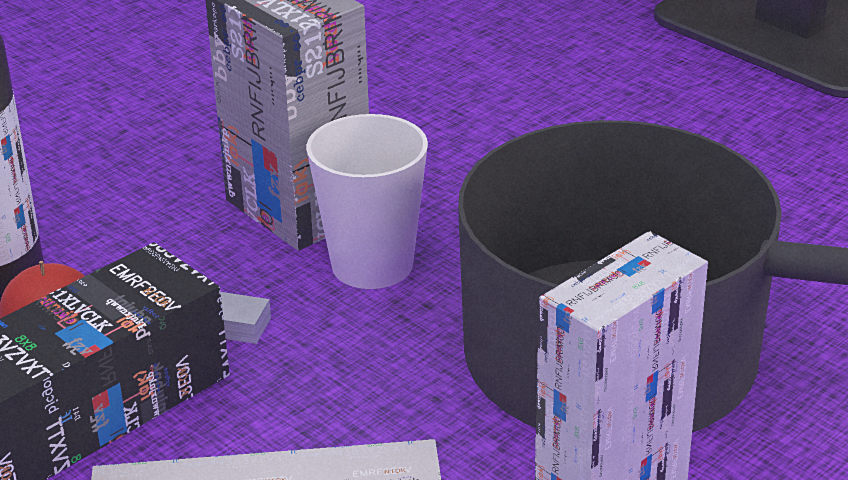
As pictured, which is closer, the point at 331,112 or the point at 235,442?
the point at 235,442

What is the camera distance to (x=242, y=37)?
1150mm

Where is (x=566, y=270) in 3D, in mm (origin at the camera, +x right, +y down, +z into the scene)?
(100, 21, 1176)

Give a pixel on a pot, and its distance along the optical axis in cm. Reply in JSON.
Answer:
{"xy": [599, 208], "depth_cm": 116.2}

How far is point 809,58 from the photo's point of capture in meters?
1.41

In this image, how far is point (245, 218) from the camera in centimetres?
124.5

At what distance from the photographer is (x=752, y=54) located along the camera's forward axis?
141.9cm

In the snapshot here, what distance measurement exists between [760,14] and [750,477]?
0.58 meters

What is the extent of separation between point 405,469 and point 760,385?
239mm

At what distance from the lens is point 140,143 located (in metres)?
1.34

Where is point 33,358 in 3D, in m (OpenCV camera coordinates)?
(-0.232, 0.070, 0.994)

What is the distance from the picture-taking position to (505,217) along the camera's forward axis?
3.716 feet

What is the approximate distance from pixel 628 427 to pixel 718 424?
18.3 cm

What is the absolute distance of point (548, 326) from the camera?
846mm

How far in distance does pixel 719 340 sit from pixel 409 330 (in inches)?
8.86

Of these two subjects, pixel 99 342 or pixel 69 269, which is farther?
pixel 69 269

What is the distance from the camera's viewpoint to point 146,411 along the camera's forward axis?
1.05 m
